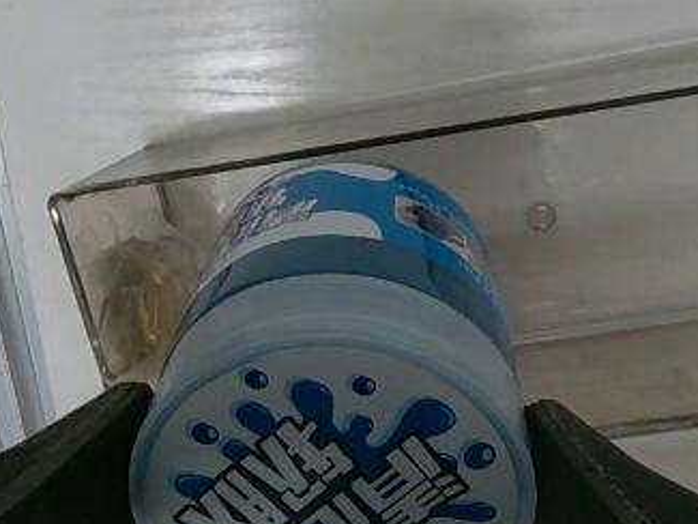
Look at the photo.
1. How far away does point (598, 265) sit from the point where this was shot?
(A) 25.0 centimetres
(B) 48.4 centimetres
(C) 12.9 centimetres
(A)
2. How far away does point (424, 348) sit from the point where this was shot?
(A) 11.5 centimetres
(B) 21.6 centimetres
(A)
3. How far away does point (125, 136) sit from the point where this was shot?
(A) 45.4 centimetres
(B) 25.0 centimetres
(B)
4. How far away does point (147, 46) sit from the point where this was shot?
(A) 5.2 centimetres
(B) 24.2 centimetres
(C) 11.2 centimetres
(B)
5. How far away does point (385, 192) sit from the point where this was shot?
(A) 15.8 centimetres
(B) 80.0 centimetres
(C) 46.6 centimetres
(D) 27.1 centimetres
(A)
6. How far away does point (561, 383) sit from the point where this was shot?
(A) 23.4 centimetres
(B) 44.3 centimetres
(A)
